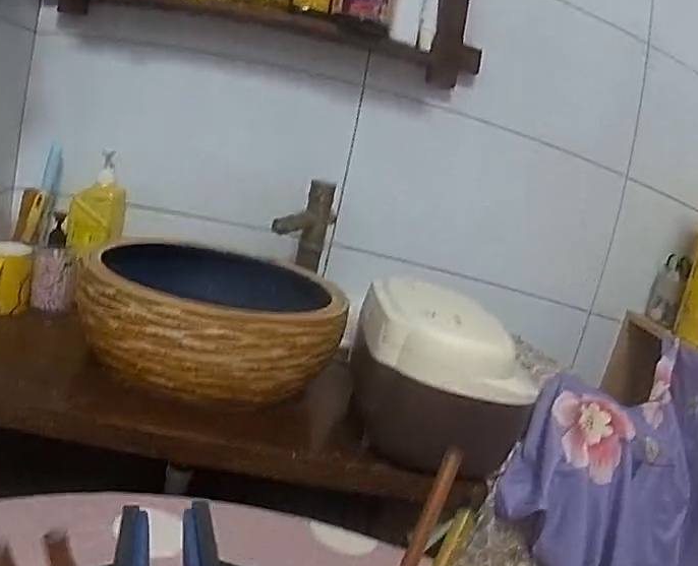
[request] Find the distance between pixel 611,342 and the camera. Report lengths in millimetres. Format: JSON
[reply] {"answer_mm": 1317}
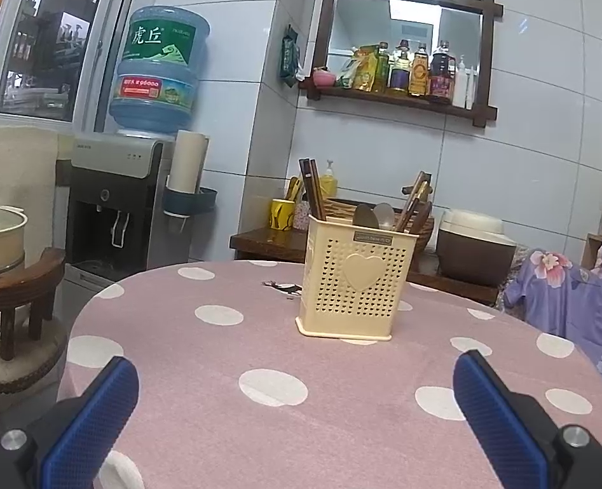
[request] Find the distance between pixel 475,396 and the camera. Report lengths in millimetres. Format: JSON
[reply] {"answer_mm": 90}
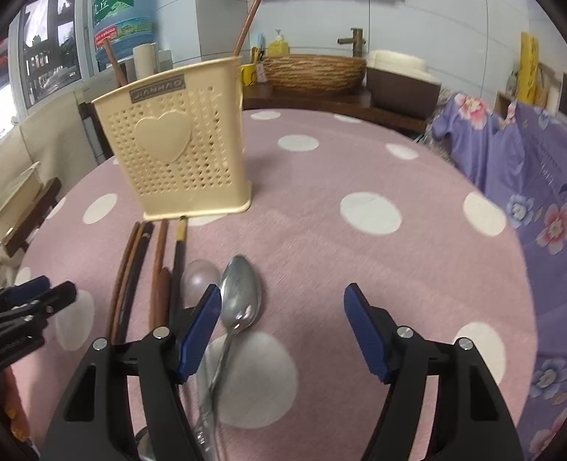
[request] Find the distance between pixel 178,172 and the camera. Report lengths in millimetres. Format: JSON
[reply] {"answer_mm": 197}
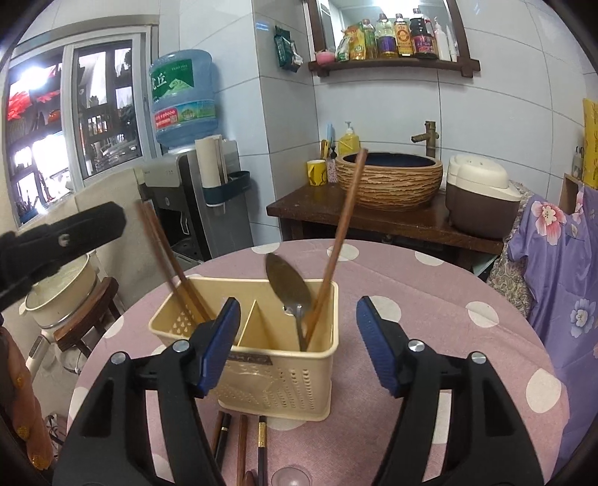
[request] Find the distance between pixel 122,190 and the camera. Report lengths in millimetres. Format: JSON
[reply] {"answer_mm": 742}
